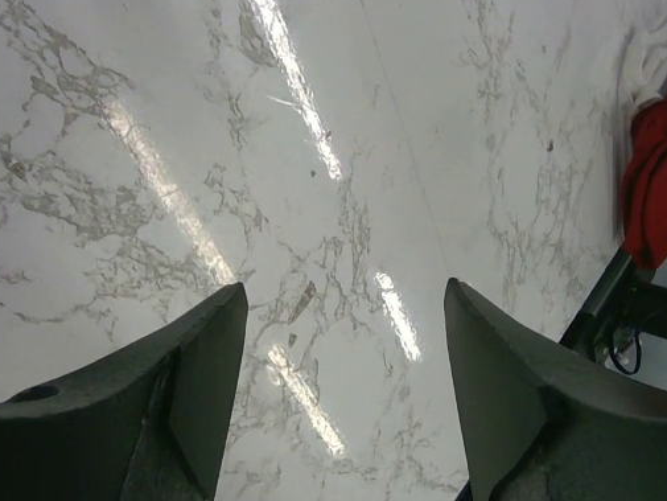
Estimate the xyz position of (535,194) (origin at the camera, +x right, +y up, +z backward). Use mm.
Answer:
(176, 48, -444)

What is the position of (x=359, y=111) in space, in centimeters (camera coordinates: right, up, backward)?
(1.5, 7.7, -28.4)

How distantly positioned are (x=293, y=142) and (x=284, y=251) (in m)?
0.057

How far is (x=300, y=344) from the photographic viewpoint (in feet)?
0.973

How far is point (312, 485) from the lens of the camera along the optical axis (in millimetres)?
333

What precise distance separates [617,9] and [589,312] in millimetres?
328

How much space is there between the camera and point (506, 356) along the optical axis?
0.305 ft

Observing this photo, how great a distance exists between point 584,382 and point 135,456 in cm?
6.8

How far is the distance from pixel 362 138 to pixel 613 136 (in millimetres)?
377

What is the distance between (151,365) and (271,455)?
236mm

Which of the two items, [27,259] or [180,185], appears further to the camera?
[180,185]

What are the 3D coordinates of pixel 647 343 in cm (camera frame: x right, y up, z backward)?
(49.2, -14.5, -79.5)

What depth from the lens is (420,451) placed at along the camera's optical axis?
0.414 metres

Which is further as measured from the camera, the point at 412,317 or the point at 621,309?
the point at 621,309

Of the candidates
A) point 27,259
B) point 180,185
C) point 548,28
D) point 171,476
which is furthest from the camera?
point 548,28

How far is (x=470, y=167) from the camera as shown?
369 mm

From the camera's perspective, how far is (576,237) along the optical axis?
1.727 ft

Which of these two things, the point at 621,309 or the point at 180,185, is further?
the point at 621,309

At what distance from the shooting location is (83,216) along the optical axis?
20.2 cm

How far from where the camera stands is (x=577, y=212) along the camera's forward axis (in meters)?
0.515

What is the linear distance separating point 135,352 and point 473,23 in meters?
0.319

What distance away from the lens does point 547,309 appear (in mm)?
518

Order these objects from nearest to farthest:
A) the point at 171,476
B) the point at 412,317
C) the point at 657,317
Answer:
the point at 171,476 → the point at 412,317 → the point at 657,317
